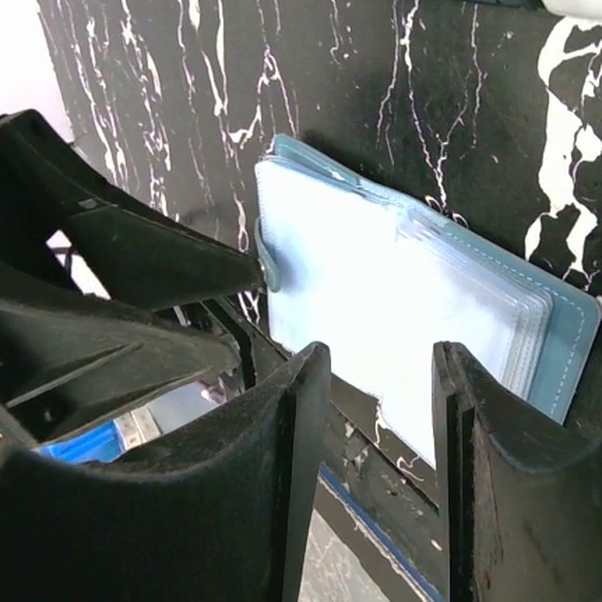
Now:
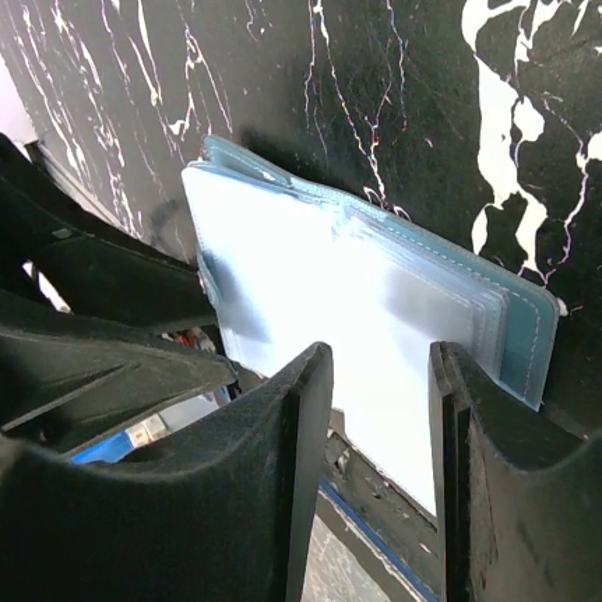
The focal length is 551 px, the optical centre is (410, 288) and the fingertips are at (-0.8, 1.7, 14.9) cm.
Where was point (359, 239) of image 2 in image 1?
[418, 240]
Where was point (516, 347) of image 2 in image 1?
[555, 341]
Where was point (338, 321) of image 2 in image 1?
[389, 315]
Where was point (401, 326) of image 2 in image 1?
[448, 321]
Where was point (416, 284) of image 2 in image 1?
[468, 284]
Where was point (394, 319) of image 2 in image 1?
[442, 315]
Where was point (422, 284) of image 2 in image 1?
[473, 284]
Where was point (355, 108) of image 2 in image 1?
[428, 126]
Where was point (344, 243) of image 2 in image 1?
[403, 243]
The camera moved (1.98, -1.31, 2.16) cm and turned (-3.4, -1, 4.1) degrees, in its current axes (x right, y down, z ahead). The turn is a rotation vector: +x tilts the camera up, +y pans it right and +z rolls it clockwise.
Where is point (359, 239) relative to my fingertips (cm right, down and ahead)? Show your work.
Match in image 1: (418, 240)
Lens distortion: small
With the camera's turn undone = (418, 240) rotated by (3.4, 1, -4.1) degrees = (423, 206)
Shift in x = 423 - 359 = 64 px
Pixels from centre = 423 - 410 = 13 px
Depth = (focal length * move right - pixels from centre * move ahead) / shift = (551 * 1.98 - 13 * 2.16) / 64 = (1090.98 - 28.08) / 64 = 1062.9 / 64 = 16.6 cm
Right of the camera = (x - centre x) * depth / focal length = (359 - 410) * 16.6 / 551 = -1.5 cm
Down from the camera = (y - centre y) * depth / focal length = (239 - 288) * 16.6 / 551 = -1.5 cm
Offset = (right, down, depth) - fingertips = (-1.5, -1.5, 16.6) - (-0.8, 1.7, 14.9) = (-0.7, -3.2, 1.7) cm
Between the fingers? no
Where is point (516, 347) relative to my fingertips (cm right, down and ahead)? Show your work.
Match in image 1: (555, 341)
Lens distortion: small
With the camera's turn undone = (555, 341) rotated by (3.4, 1, -4.1) degrees = (567, 298)
Shift in x = 567 - 516 = 51 px
Pixels from centre = 567 - 410 = 157 px
Depth = (focal length * move right - pixels from centre * move ahead) / shift = (551 * 1.98 - 157 * 2.16) / 51 = (1090.98 - 339.12) / 51 = 751.86 / 51 = 14.7 cm
Right of the camera = (x - centre x) * depth / focal length = (516 - 410) * 14.7 / 551 = 2.8 cm
Down from the camera = (y - centre y) * depth / focal length = (347 - 288) * 14.7 / 551 = 1.6 cm
Offset = (right, down, depth) - fingertips = (2.8, 1.6, 14.7) - (-0.8, 1.7, 14.9) = (3.6, -0.1, -0.2) cm
Between the fingers? maybe
